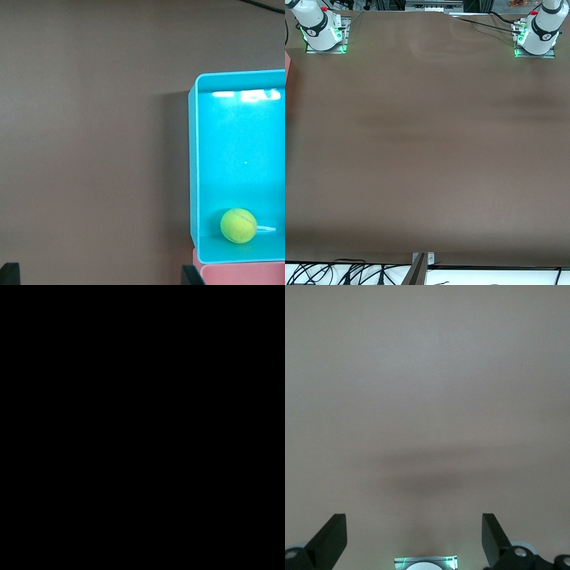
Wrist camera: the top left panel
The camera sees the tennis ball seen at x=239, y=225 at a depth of 51.9 centimetres.
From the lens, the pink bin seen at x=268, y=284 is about 58.3 centimetres away.
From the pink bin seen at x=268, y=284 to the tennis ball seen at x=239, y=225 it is 17.9 centimetres.
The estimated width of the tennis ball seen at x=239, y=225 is 6.9 centimetres.
